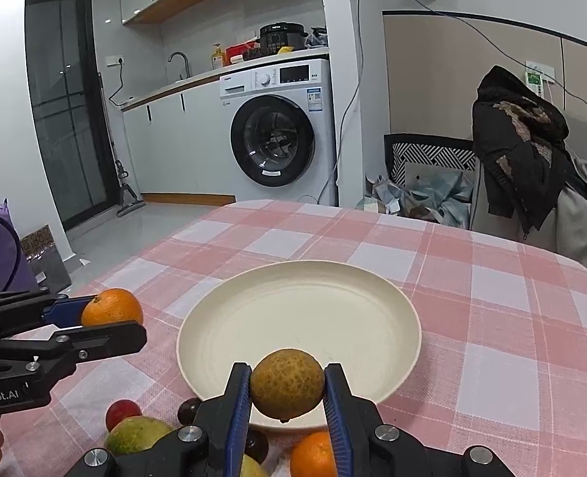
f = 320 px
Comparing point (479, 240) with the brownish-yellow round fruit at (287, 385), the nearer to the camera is the brownish-yellow round fruit at (287, 385).
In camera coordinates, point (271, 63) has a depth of 4.7 feet.
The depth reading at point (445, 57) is 4.7 feet.
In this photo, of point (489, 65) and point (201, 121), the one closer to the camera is point (489, 65).
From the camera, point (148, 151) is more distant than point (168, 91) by 1.0 feet.
